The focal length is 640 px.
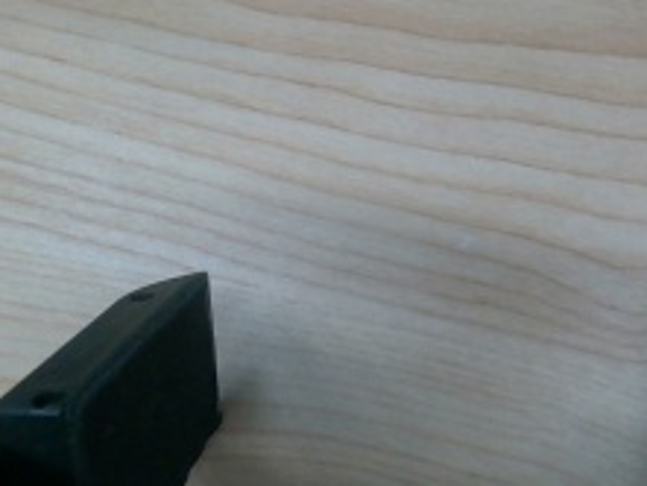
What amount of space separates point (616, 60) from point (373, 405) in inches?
3.58

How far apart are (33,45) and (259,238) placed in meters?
0.074

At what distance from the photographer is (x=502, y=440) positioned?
9.4cm

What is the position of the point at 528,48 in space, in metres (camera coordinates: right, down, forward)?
(0.045, -0.042, 0.136)

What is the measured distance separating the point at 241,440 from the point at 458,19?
3.98 inches

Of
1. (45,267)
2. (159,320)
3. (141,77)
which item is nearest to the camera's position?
(159,320)

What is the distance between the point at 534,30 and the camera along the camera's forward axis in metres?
0.139

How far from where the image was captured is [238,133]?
0.434 ft

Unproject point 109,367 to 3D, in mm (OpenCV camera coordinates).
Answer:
(-21, 13, 67)

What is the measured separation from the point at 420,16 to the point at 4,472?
0.121 meters

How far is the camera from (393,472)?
94 mm

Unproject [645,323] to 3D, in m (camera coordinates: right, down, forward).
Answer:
(0.054, 0.013, 0.101)

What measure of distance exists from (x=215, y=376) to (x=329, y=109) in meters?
0.061

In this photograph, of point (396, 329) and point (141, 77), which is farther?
point (141, 77)

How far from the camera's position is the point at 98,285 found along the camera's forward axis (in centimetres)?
11.7

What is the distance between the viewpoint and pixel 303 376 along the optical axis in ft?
0.340

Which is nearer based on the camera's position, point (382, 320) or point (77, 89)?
point (382, 320)

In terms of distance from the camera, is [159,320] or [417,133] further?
[417,133]

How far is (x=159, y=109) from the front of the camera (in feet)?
0.452

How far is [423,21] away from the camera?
0.143 metres

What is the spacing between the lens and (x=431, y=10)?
5.71 inches

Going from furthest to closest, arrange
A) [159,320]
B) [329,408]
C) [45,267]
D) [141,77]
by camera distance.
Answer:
[141,77]
[45,267]
[329,408]
[159,320]

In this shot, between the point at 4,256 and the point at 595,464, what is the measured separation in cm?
10.8
